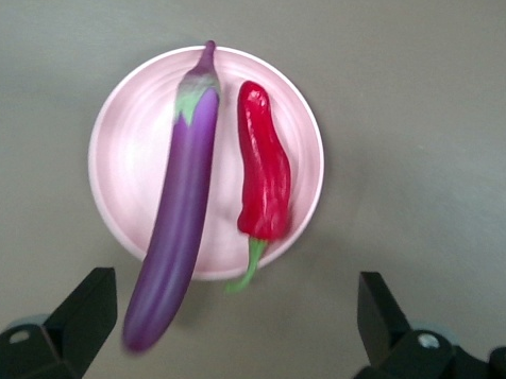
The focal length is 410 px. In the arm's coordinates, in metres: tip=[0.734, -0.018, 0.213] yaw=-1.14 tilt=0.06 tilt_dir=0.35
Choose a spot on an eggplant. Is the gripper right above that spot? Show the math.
Eggplant: pixel (165, 277)
Spot straight below the gripper: (250, 209)
Error right in the picture ≈ -0.064 m
Error up in the picture ≈ -0.043 m
Picture right, in the arm's axes = (cos(yaw), sin(yaw)) = (cos(-1.14), sin(-1.14)) = (0.418, -0.909)
Picture up, in the arm's axes = (-sin(yaw), cos(yaw)) = (0.909, 0.418)
Move = error right × picture right + error up × picture up = -0.064 × (0.418, -0.909) + (-0.043) × (0.909, 0.418) = (-0.066, 0.040) m
Target = tip + move = (0.734, -0.018) + (-0.066, 0.040) = (0.668, 0.022) m
Length of the move = √((-0.066)² + 0.040²) = 0.077 m
Lined up (within 0.02 m)? 0.077 ≥ 0.02, so no
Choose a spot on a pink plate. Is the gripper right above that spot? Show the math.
Pink plate: pixel (131, 132)
Spot straight below the gripper: (250, 209)
Error right in the picture ≈ -0.105 m
Error up in the picture ≈ 0.066 m
Picture right, in the arm's axes = (cos(yaw), sin(yaw)) = (cos(-1.14), sin(-1.14)) = (0.418, -0.909)
Picture up, in the arm's axes = (-sin(yaw), cos(yaw)) = (0.909, 0.418)
Move = error right × picture right + error up × picture up = -0.105 × (0.418, -0.909) + 0.066 × (0.909, 0.418) = (0.016, 0.123) m
Target = tip + move = (0.734, -0.018) + (0.016, 0.123) = (0.750, 0.105) m
Length of the move = √(0.016² + 0.123²) = 0.124 m
Lined up (within 0.02 m)? 0.124 ≥ 0.02, so no
